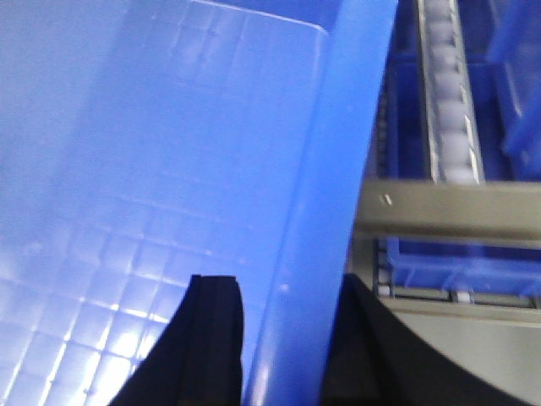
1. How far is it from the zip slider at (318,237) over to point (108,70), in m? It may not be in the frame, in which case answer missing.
missing
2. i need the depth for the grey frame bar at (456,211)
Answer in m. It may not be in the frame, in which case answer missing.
0.334 m.
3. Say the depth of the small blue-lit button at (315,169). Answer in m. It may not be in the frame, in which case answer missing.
missing
